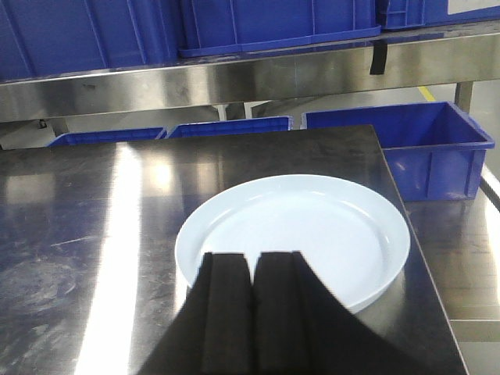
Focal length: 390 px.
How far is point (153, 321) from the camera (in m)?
0.27
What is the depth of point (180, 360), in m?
0.07
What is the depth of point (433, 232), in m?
0.97
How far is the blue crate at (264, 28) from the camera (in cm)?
67.4
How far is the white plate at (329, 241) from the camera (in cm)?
32.0
